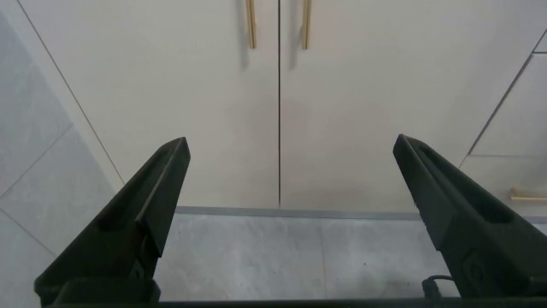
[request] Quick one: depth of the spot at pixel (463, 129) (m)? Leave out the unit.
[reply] 0.537
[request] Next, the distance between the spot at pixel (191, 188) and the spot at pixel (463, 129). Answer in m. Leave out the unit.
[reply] 0.612
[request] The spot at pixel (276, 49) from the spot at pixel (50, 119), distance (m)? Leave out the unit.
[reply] 0.438
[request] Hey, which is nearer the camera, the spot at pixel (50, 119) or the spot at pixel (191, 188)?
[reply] spot at pixel (50, 119)
